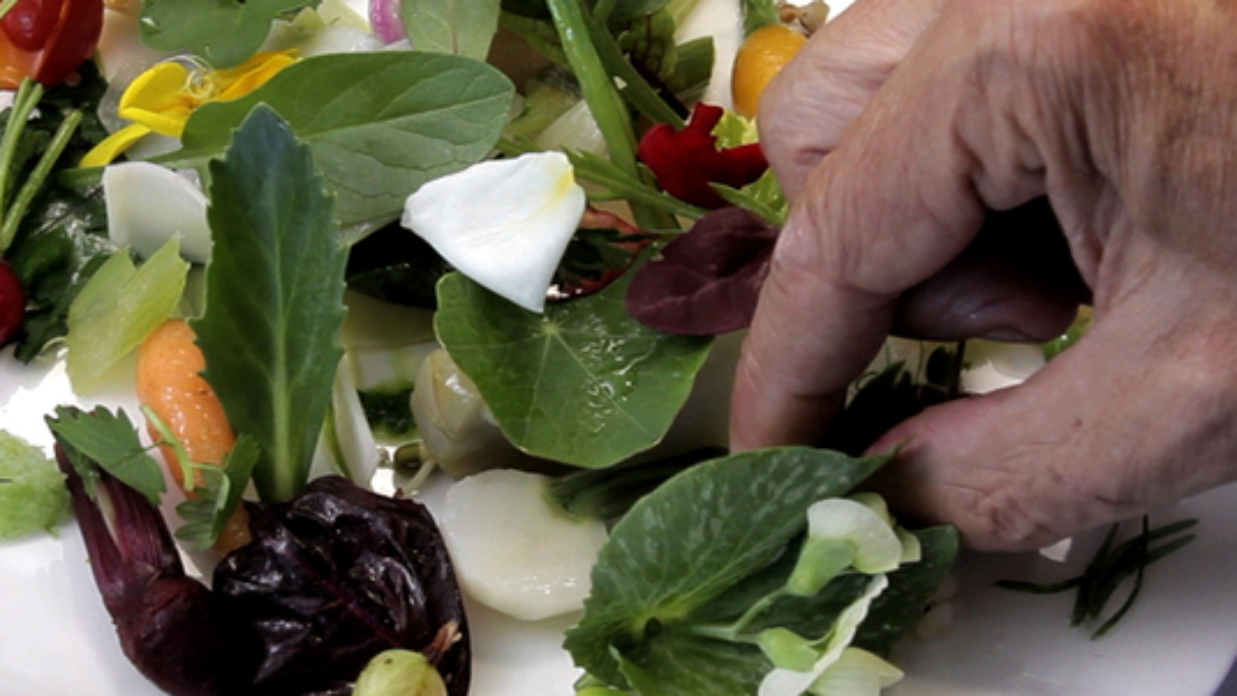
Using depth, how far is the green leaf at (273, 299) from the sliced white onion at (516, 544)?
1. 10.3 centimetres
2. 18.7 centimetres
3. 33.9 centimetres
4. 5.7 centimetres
4
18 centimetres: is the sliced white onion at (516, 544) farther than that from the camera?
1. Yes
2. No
1
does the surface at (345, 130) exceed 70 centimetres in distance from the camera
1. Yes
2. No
2
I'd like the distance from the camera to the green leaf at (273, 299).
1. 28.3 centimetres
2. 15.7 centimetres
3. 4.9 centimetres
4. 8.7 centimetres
1
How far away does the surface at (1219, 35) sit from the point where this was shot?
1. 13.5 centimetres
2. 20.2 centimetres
2
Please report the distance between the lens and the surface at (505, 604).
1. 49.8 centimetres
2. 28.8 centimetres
2
